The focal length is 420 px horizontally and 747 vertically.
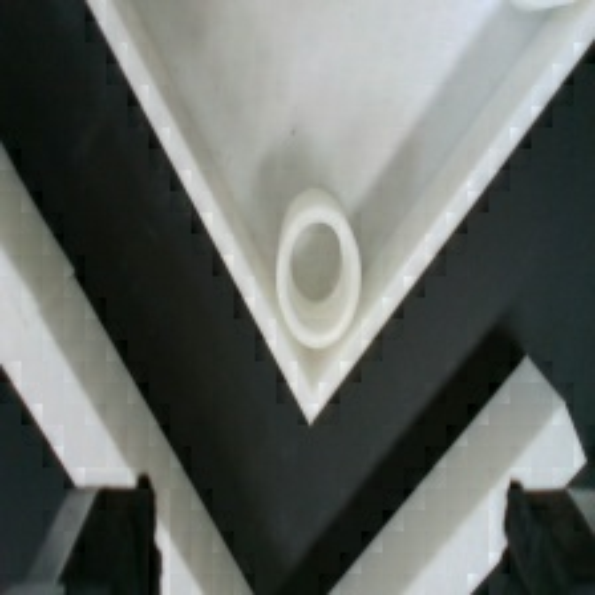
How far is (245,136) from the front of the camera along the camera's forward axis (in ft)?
0.663

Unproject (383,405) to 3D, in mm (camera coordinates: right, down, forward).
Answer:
(45, 34, 228)

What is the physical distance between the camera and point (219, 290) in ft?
0.695

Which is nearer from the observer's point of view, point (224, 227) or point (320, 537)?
point (224, 227)

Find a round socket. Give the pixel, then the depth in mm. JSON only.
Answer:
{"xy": [320, 266], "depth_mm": 211}

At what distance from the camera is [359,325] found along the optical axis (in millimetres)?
195

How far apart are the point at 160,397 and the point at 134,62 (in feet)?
0.316

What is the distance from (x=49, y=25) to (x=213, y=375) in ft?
0.387

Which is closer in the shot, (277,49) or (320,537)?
(277,49)

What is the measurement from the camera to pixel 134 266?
208 mm

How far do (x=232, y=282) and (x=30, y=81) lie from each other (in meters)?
0.105

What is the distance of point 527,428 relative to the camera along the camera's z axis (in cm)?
21.4

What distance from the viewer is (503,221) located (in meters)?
0.218

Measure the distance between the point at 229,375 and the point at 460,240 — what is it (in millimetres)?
126

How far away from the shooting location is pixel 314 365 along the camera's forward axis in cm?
20.0

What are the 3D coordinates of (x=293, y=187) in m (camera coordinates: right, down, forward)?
(-0.004, -0.029, 0.207)

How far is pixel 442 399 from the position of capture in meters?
0.231
